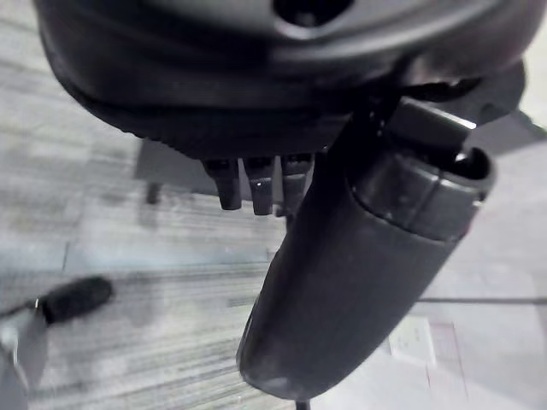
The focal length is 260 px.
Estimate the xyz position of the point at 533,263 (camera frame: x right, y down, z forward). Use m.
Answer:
(0.349, 0.068, 0.361)

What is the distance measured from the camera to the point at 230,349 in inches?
27.30

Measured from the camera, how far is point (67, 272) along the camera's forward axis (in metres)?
0.546

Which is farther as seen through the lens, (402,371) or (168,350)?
(168,350)

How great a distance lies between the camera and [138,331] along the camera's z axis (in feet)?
1.943

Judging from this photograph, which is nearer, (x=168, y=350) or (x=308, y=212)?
(x=308, y=212)

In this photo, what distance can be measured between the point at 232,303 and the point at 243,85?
0.738 meters

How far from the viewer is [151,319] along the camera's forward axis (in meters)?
0.610

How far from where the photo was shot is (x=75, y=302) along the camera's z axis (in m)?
0.539

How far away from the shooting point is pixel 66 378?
0.510m

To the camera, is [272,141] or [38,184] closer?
[272,141]

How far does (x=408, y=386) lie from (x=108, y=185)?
79.0 centimetres

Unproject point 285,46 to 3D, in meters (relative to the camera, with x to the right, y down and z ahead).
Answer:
(0.000, -0.028, 0.043)

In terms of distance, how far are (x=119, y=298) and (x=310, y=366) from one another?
654 millimetres

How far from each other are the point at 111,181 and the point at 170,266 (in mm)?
250

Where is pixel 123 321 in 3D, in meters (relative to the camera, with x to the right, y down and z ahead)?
(-0.364, 0.239, 0.581)

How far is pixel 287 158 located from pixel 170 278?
0.631m

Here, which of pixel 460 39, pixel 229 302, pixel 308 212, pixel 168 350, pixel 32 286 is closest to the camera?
pixel 460 39

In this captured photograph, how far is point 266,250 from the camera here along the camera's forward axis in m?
0.816

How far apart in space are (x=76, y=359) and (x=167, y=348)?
0.567 feet

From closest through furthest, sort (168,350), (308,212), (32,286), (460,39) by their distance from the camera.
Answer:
(460,39) < (308,212) < (32,286) < (168,350)

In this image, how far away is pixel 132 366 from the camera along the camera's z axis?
57.3 centimetres

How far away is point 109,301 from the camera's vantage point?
1.885 feet
